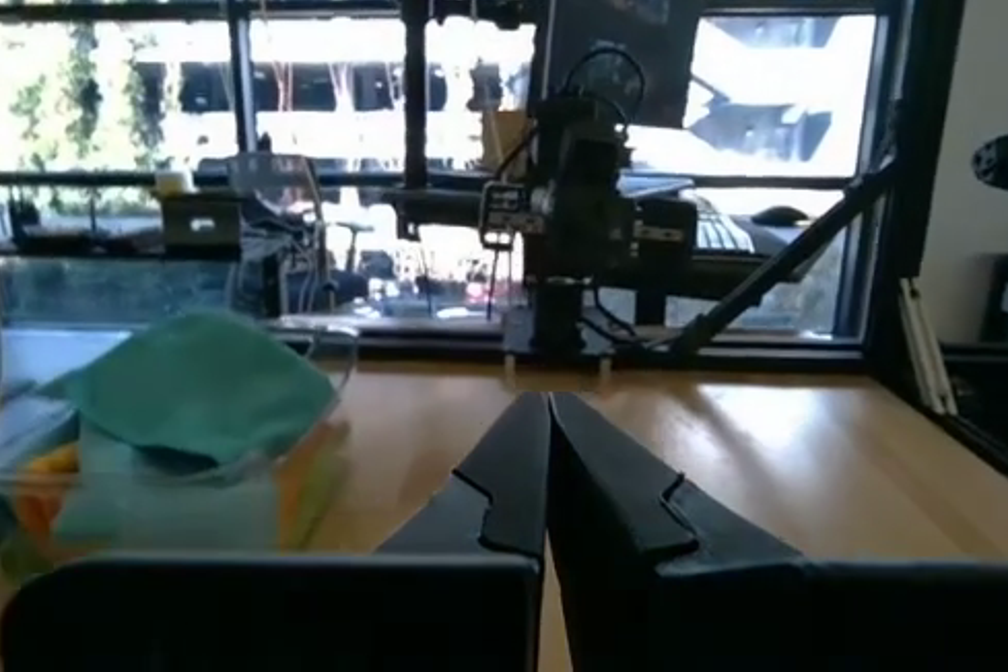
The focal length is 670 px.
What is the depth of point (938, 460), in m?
0.52
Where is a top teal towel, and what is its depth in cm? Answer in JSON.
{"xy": [200, 390], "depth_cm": 45.7}
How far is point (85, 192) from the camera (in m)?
2.90
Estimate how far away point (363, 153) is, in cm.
278.6
